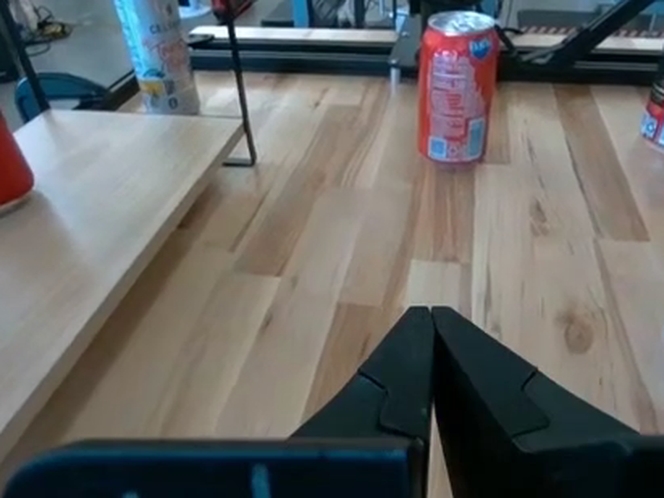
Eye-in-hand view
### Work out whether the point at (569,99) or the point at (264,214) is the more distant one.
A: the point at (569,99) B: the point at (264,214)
A

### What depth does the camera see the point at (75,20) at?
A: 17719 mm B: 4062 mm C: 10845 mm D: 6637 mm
B

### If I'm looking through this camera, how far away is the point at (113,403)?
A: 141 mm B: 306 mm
B

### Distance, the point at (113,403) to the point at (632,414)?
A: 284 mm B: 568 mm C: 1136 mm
A

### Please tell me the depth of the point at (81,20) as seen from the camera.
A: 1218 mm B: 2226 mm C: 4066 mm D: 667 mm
C

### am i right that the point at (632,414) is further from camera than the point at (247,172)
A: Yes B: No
B

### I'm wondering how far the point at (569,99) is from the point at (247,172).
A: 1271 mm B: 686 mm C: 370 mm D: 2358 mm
C

